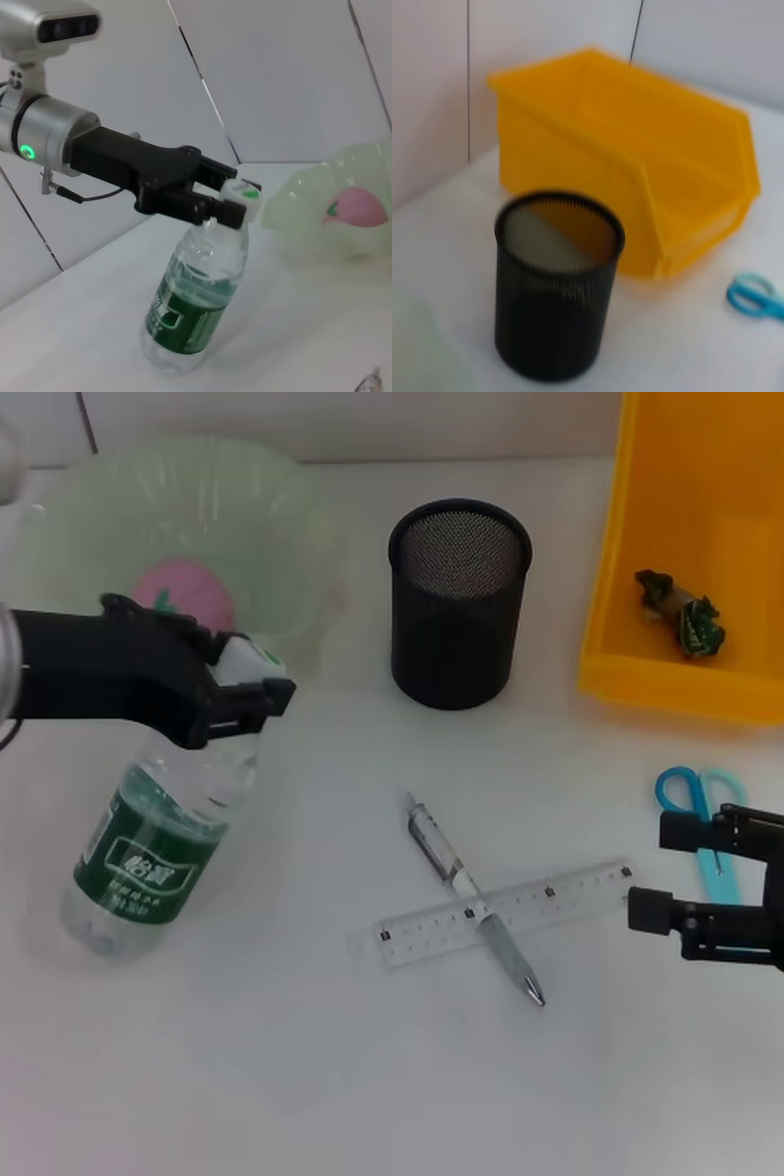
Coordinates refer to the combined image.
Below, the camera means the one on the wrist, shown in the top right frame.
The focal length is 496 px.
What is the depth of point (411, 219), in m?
0.466
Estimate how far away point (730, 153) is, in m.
0.435
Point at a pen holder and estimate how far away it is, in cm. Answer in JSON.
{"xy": [557, 286], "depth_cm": 29.4}
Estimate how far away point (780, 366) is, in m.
0.363
